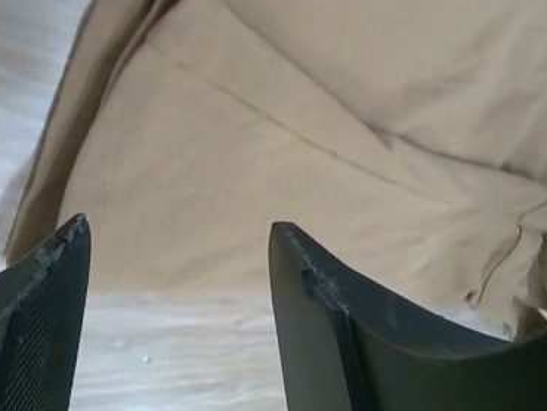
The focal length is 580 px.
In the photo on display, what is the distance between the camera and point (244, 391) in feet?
1.07

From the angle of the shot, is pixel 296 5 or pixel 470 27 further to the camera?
pixel 470 27

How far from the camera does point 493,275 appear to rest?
465 millimetres

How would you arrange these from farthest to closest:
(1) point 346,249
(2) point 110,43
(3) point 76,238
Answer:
(1) point 346,249 > (2) point 110,43 > (3) point 76,238

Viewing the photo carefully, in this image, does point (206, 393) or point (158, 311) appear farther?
point (206, 393)

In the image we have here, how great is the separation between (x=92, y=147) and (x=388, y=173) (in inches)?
6.89

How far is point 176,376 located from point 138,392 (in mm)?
21

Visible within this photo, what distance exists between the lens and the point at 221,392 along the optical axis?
313 millimetres

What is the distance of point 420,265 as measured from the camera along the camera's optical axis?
39.0cm

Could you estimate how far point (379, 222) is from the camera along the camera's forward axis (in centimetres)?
33.7

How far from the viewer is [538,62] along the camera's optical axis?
374 mm

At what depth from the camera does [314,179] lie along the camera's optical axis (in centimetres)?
28.4

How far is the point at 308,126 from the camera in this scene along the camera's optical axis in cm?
26.5

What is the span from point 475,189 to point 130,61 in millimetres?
266

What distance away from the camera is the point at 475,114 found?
13.91 inches

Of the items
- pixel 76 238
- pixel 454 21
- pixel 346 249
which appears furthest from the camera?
pixel 346 249

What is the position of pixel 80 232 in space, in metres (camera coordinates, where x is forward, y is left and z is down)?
(0.130, 0.044, 0.006)

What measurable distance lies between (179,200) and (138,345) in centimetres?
7.1

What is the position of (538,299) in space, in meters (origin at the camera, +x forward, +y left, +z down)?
(0.517, -0.217, 0.076)

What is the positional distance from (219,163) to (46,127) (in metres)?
0.08

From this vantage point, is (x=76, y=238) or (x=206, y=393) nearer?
(x=76, y=238)

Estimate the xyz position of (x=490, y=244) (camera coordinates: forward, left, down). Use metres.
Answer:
(0.438, -0.152, 0.027)

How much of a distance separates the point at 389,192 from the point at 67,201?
0.616ft
